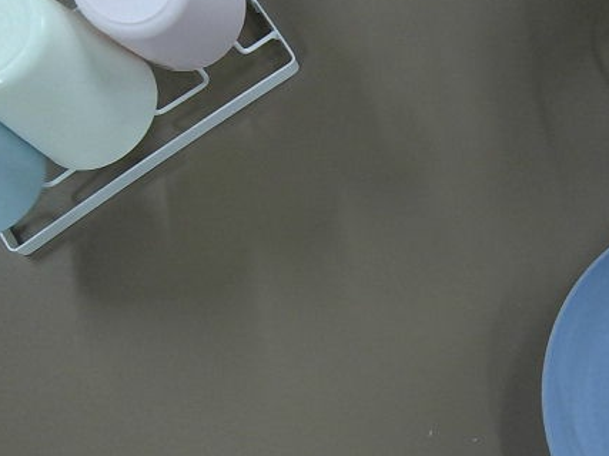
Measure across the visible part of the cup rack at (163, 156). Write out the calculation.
True size ≈ 22.5 cm
Edges: (28, 254), (273, 23)
Apparent size = sqrt((273 - 28)^2 + (254 - 23)^2) = 337 px
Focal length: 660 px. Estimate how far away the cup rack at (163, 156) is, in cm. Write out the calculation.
Depth = focal length * true size / apparent size = 660 * 22.5 / 337 = 44.1 cm
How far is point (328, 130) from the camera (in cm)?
43.7
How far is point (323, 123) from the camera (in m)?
0.438
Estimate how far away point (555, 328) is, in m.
0.379
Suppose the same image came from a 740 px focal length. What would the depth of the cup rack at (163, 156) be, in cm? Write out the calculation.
Depth = focal length * true size / apparent size = 740 * 22.5 / 337 = 49.4 cm
